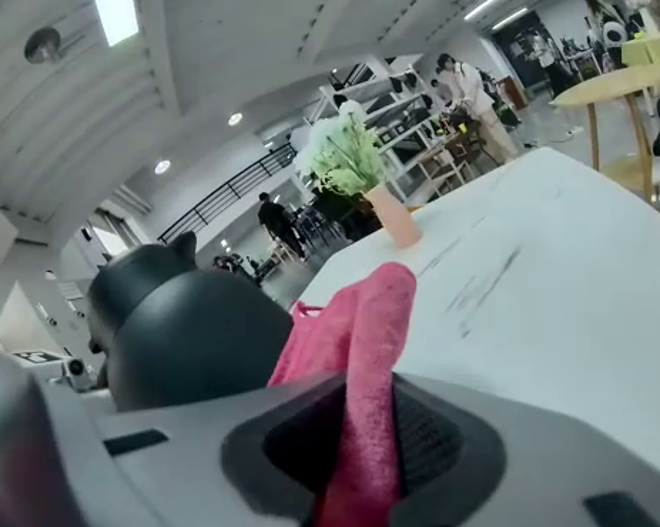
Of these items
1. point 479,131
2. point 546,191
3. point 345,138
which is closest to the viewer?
point 546,191

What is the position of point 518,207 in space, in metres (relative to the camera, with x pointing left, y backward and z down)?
(-0.264, -0.230, -0.083)

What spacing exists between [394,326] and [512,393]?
0.10 meters

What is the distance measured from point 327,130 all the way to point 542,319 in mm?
408

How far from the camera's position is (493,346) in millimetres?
136

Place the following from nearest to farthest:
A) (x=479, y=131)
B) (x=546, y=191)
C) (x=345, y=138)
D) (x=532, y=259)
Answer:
(x=532, y=259), (x=546, y=191), (x=345, y=138), (x=479, y=131)

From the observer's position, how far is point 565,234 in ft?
0.47

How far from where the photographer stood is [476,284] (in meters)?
0.20

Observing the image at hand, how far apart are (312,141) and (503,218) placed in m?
0.34

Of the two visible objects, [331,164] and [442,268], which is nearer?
[442,268]

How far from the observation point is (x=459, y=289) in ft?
0.70

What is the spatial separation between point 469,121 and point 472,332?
10.005 feet

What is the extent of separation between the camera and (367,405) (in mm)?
85

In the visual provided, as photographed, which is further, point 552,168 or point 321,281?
point 321,281

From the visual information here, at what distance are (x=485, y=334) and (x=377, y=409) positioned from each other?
5.20 inches

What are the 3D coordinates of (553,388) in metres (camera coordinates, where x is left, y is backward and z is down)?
(-0.137, -0.079, 0.081)

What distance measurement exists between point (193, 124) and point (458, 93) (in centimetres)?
321.1

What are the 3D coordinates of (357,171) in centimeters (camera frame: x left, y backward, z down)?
(-4.4, -35.7, -16.1)

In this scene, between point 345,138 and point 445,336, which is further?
point 345,138

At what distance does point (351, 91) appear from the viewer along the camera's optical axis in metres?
2.13

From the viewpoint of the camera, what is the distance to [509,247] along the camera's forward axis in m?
0.20

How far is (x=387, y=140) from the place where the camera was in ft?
8.40

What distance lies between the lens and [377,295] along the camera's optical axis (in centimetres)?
11.6
